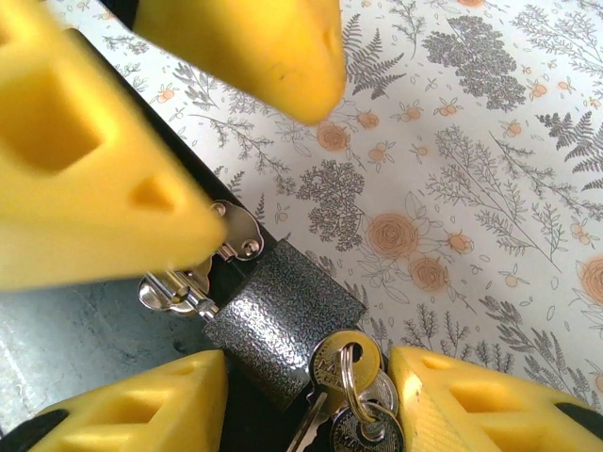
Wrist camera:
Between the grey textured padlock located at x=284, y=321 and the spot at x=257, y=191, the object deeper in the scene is the spot at x=257, y=191.
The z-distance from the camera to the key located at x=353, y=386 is 0.082 m.
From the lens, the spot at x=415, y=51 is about 0.381 m away.
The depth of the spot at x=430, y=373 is 0.075 m.
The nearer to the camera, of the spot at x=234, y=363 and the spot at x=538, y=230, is the spot at x=234, y=363.
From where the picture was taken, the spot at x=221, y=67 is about 0.098 m away.
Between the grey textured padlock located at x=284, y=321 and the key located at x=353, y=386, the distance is 0.022 m.
